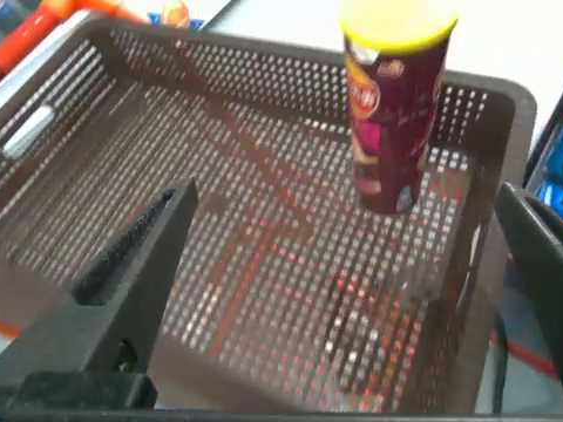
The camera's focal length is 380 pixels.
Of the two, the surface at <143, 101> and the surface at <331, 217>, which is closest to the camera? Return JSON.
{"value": "surface at <331, 217>"}

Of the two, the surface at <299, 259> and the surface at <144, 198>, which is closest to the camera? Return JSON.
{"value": "surface at <299, 259>"}

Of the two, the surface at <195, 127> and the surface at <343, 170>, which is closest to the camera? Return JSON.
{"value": "surface at <343, 170>"}

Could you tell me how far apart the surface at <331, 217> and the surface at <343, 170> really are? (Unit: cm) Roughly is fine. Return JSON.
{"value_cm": 6}

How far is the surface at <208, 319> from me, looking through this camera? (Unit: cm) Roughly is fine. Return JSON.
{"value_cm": 36}

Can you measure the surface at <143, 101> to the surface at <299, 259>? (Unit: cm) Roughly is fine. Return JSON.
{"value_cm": 31}

